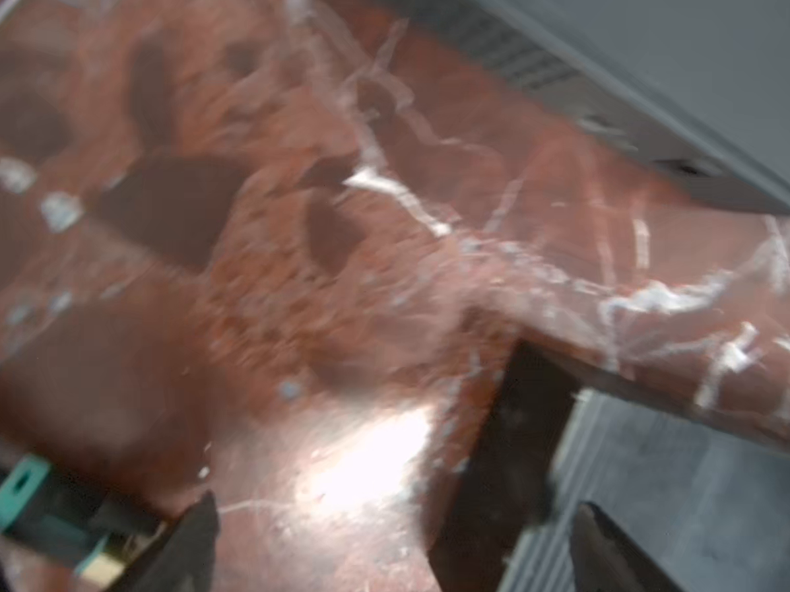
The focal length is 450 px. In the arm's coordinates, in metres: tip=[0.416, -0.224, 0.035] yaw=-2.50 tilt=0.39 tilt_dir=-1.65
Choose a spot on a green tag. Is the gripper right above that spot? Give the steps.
Green tag: pixel (23, 492)
Spot straight below the gripper: (363, 465)
Error right in the picture ~ -0.071 m
Error up in the picture ~ 0.012 m (measured in the arm's xy plane; from this camera angle, the point appears below the landing spot)
Picture right, in the arm's axes = (cos(yaw), sin(yaw)) = (cos(-2.50), sin(-2.50)) = (-0.801, -0.598)
Picture up, in the arm's axes = (-sin(yaw), cos(yaw)) = (0.598, -0.801)
Move = error right * picture right + error up * picture up = -0.071 * (-0.801, -0.598) + 0.012 * (0.598, -0.801) = (0.064, 0.033) m
New position = tip + move = (0.416, -0.224) + (0.064, 0.033) = (0.480, -0.191) m
Distance to move = sqrt(0.064**2 + 0.033**2) = 0.072 m
Lined up (within 0.02 m)? 0.072 >= 0.02, so no
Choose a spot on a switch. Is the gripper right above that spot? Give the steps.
Switch: pixel (723, 499)
Spot straight below the gripper: (363, 465)
Error right in the picture ~ 0.091 m
Error up in the picture ~ -0.010 m
Picture right, in the arm's axes = (cos(yaw), sin(yaw)) = (cos(-2.50), sin(-2.50)) = (-0.801, -0.598)
Picture up, in the arm's axes = (-sin(yaw), cos(yaw)) = (0.598, -0.801)
Move = error right * picture right + error up * picture up = 0.091 * (-0.801, -0.598) + (-0.010) * (0.598, -0.801) = (-0.079, -0.046) m
New position = tip + move = (0.416, -0.224) + (-0.079, -0.046) = (0.337, -0.270) m
Distance to move = sqrt((-0.079)**2 + (-0.046)**2) = 0.091 m
Lined up (within 0.02 m)? 0.091 >= 0.02, so no
